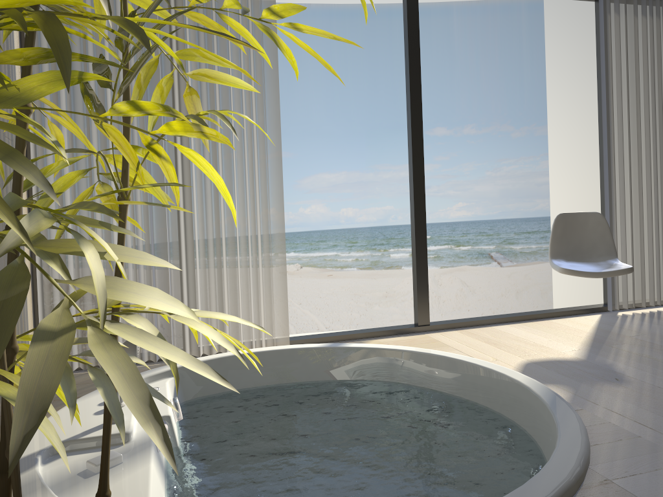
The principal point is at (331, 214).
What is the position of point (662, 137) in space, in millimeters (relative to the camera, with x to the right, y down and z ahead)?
(2140, -496, 3711)

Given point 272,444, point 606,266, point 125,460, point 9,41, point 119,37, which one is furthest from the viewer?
point 606,266

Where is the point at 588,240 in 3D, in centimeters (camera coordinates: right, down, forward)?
(148, 15, 331)

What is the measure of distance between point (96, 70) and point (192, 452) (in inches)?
63.7

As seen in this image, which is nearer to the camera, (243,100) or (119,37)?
(119,37)

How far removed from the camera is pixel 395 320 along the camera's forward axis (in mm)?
13987

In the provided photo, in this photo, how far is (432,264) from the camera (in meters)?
14.0

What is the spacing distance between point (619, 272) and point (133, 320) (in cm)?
294

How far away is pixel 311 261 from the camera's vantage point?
1372 centimetres

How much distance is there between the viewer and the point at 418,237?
11.1ft

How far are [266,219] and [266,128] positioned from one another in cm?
48

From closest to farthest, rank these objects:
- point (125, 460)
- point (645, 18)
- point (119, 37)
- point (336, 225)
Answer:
point (119, 37)
point (125, 460)
point (645, 18)
point (336, 225)

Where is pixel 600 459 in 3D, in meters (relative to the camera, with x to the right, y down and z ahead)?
(0.66, 0.61, 1.41)

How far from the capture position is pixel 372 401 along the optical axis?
2189mm

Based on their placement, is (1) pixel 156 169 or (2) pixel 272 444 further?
(1) pixel 156 169

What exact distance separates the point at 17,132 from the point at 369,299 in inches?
543

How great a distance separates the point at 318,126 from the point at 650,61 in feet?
33.9

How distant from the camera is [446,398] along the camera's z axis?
2.19m

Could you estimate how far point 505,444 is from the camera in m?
1.76

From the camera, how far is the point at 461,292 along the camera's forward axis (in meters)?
14.0

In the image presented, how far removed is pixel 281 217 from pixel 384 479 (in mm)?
1646

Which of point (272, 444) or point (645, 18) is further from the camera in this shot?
point (645, 18)

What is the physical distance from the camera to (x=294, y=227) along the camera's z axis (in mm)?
13632
